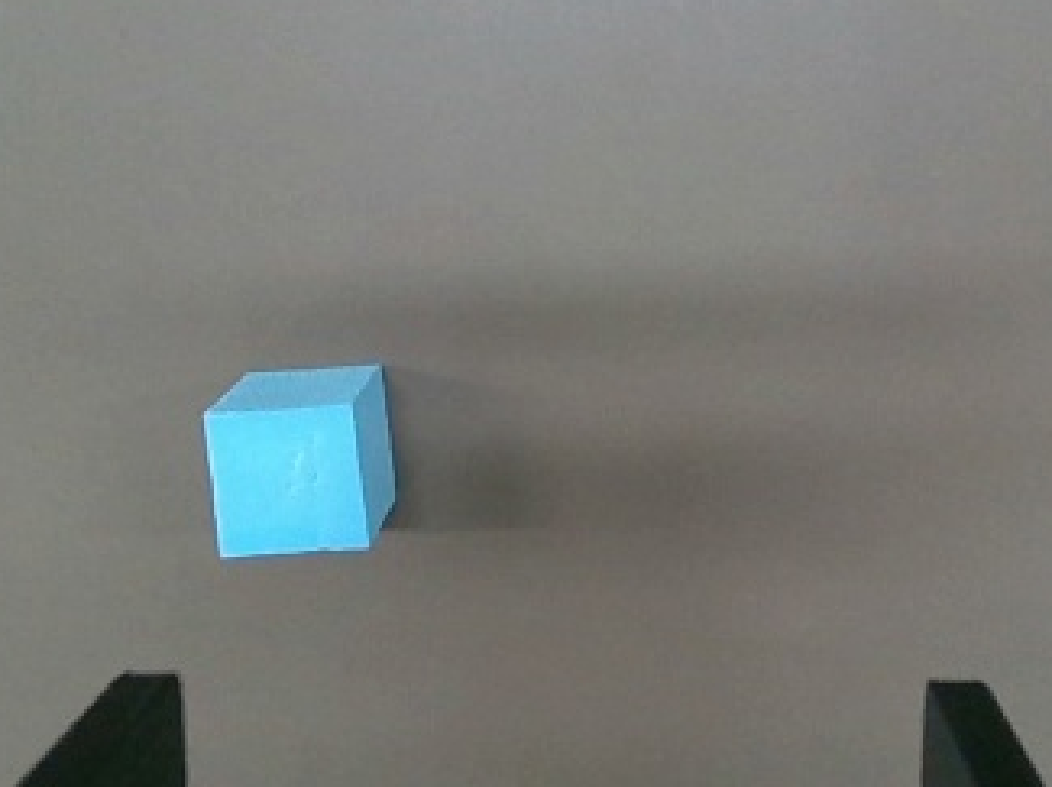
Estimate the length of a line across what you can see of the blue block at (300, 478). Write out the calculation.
True size ≈ 7.5 cm
Opposite edges: (293, 374), (306, 551)
Size in pixels = sqrt((306 - 293)^2 + (551 - 374)^2) = 177 px
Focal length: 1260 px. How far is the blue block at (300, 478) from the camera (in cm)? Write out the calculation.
Depth = focal length * true size / size in pixels = 1260 * 7.5 / 177 = 53.4 cm
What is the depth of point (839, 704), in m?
0.585
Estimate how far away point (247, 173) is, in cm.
53.9
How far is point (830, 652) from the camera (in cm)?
58.0
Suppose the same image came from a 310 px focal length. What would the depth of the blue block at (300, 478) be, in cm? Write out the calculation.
Depth = focal length * true size / size in pixels = 310 * 7.5 / 177 = 13.1 cm
